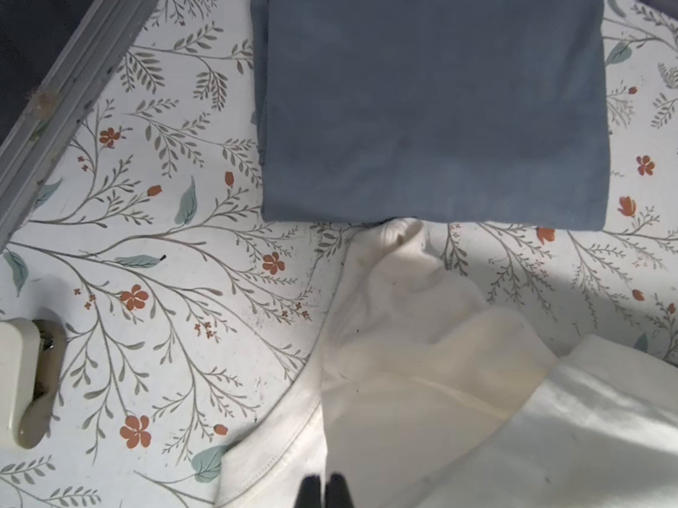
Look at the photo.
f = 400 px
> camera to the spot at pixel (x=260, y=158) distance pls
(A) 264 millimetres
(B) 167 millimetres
A
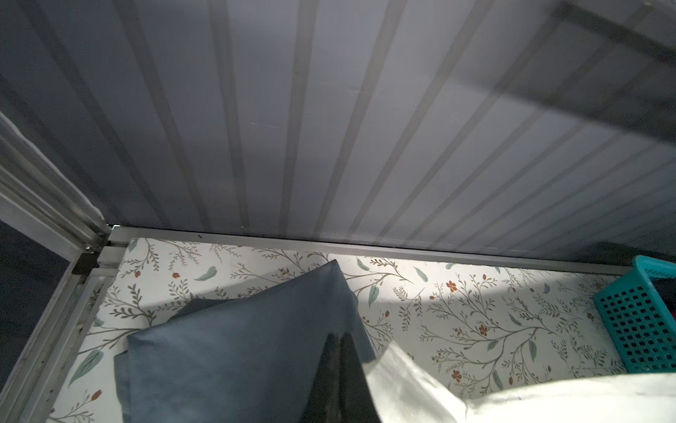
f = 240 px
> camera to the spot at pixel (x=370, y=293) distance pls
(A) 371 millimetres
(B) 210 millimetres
A
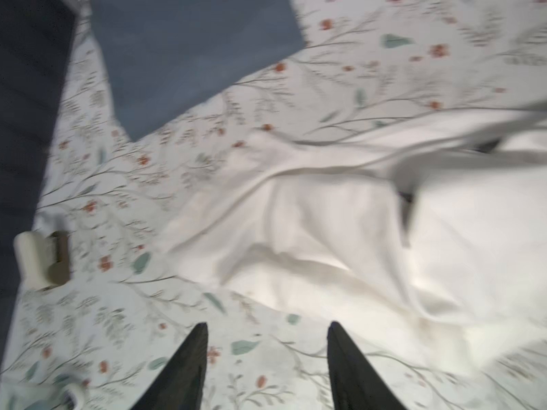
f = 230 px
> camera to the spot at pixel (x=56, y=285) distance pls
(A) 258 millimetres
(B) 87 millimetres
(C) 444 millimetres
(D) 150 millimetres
A
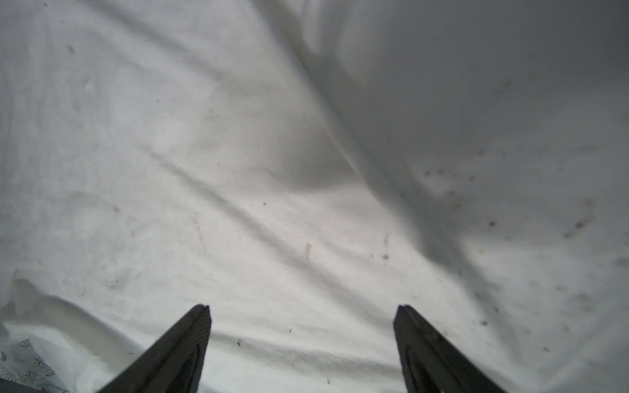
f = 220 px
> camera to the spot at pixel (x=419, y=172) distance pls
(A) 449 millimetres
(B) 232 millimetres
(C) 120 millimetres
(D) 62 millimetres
C
